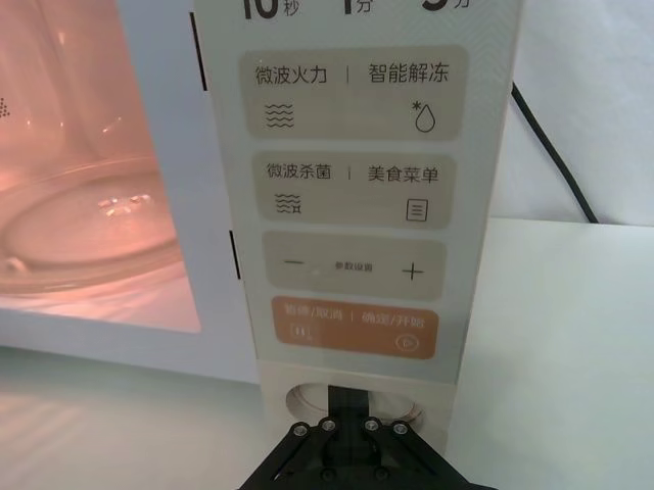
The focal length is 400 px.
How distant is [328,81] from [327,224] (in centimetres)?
4.1

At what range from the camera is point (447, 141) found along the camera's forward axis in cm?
10.5

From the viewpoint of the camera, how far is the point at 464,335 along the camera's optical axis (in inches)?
5.38

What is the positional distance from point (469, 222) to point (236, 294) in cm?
8.7

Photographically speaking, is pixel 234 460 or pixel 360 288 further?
pixel 234 460

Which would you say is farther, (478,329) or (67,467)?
(478,329)

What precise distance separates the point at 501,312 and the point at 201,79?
0.253m

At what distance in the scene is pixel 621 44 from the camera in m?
0.314

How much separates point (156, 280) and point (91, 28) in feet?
1.020

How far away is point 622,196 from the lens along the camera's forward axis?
0.377 meters

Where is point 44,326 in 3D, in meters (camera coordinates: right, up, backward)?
(-0.162, -0.042, -0.226)

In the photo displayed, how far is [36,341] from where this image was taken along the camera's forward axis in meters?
0.236

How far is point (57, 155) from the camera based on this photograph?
0.428m

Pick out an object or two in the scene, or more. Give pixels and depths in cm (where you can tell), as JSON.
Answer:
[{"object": "orange key", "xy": [353, 329], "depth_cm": 14.4}, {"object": "black cable", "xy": [552, 153]}, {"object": "wide cream button", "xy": [409, 407], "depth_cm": 16.0}]

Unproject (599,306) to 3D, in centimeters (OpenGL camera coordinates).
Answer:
(19.3, -4.0, -28.6)

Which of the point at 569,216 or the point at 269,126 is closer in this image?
the point at 269,126

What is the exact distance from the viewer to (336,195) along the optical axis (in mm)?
119

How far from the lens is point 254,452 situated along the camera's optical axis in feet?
0.648
